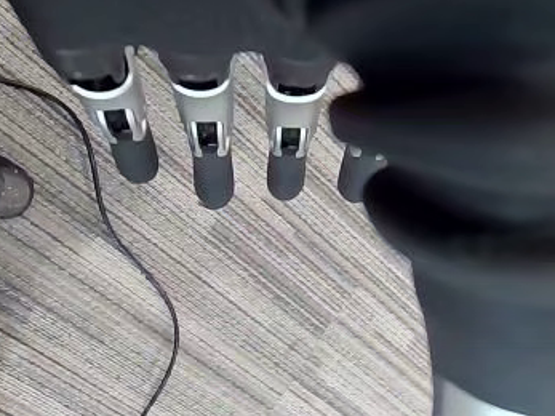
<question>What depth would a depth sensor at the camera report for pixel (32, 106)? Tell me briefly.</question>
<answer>Close to 0.549 metres.</answer>
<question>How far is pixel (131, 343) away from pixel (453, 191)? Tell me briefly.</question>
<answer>About 0.589 metres, straight-line.</answer>
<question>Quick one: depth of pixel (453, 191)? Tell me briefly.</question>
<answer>It's roughly 0.067 metres from the lens.</answer>
